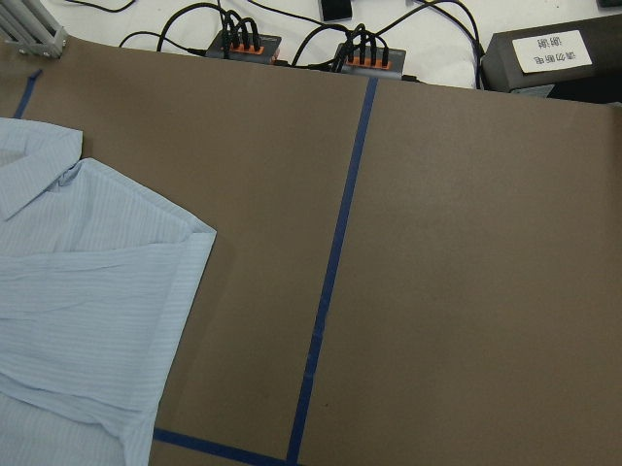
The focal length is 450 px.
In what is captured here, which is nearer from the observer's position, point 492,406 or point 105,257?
point 492,406

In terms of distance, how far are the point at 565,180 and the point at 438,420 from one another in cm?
26.2

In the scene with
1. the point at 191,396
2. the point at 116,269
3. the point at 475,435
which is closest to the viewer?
the point at 475,435

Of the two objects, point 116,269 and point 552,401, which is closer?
point 552,401

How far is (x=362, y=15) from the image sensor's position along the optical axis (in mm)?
649

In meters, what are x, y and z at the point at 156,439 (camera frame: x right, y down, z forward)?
(-0.139, 0.187, 0.403)

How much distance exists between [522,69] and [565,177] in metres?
0.156

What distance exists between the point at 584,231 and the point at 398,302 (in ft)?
0.620

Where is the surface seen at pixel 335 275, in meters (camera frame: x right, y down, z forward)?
(0.023, 0.042, 0.434)

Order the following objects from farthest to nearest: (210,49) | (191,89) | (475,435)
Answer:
(210,49) → (191,89) → (475,435)

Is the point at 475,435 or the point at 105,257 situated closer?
the point at 475,435

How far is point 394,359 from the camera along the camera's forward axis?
1.330ft

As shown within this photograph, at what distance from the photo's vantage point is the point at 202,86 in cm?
51.4

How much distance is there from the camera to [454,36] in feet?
2.044

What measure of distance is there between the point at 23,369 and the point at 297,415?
0.267 meters

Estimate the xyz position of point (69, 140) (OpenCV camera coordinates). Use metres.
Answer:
(-0.269, -0.101, 0.498)

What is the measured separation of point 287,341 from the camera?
0.419 meters

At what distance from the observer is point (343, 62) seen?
0.569 meters

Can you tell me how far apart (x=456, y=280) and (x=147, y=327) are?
0.976 ft

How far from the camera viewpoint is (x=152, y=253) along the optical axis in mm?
456

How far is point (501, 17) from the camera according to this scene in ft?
2.052

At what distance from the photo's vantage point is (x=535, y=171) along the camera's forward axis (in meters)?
0.447

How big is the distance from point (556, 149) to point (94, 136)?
0.496 m
